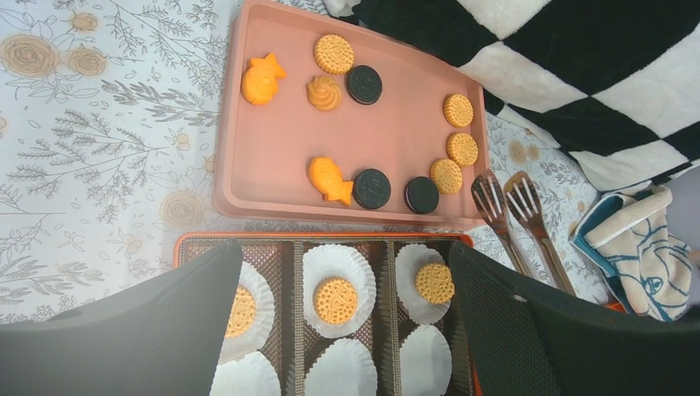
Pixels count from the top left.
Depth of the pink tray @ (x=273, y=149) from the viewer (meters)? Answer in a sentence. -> I'd estimate 0.373m.
